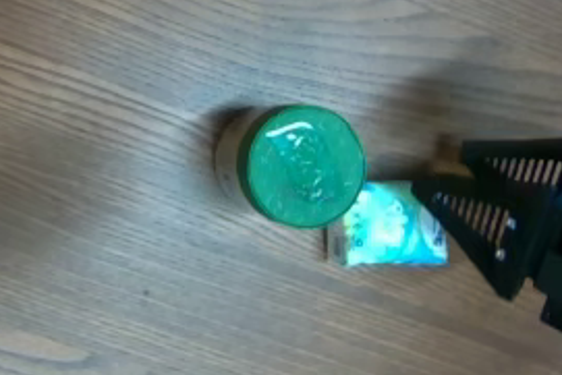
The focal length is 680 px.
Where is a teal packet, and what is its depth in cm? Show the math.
Pixel: (388, 231)
Opposite edges: (385, 183), (387, 263)
Size in the image = sqrt((387 - 385)**2 + (263 - 183)**2) = 80 px
Physical size ~ 5.0 cm
Distance from the camera = focal length * physical size / size in the image = 680 * 5.0 / 80 = 42.5 cm
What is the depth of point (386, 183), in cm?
42.5
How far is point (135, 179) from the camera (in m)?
0.423
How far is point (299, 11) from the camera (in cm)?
44.4
